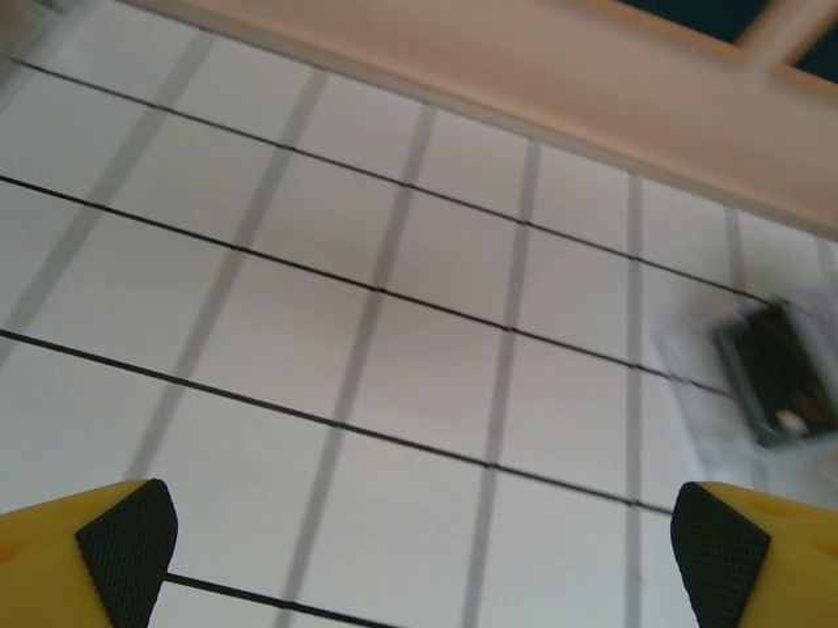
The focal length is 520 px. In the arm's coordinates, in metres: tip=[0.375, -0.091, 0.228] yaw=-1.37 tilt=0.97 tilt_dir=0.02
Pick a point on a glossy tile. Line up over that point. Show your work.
Glossy tile: pixel (452, 262)
Spot straight below the gripper: (322, 560)
Offset right in the image ≈ 0.080 m
Offset up in the image ≈ 0.205 m
Image right, in the arm's axes = (cos(yaw), sin(yaw)) = (cos(-1.37), sin(-1.37)) = (0.199, -0.980)
Image up, in the arm's axes = (-sin(yaw), cos(yaw)) = (0.980, 0.199)
Move = offset right × image right + offset up × image up = 0.080 × (0.199, -0.980) + 0.205 × (0.980, 0.199) = (0.217, -0.038) m
Target = tip + move = (0.375, -0.091) + (0.217, -0.038) = (0.592, -0.129) m
Distance to move = √(0.217² + (-0.038)²) = 0.220 m
Lined up to begin with (within 0.02 m)? 0.220 ≥ 0.02, so no
